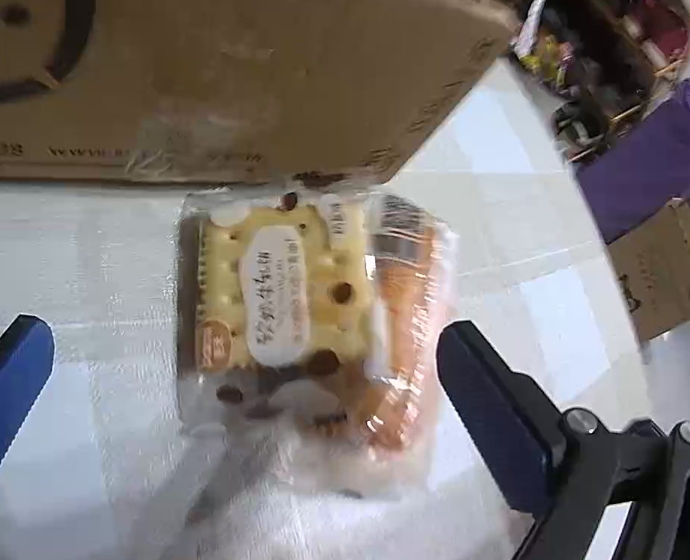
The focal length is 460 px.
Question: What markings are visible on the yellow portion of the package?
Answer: The yellow portion bears brown spots and a white label with printed characters.

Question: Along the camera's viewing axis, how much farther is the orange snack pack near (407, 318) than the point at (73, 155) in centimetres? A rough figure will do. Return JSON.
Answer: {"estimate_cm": 5}

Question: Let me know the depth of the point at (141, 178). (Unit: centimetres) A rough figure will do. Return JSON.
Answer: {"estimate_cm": 17}

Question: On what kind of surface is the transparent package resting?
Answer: The package is resting on a white, slightly glossy surface.

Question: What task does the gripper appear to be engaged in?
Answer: The gripper appears to be positioned to grasp a packaged item lying between its jaws.

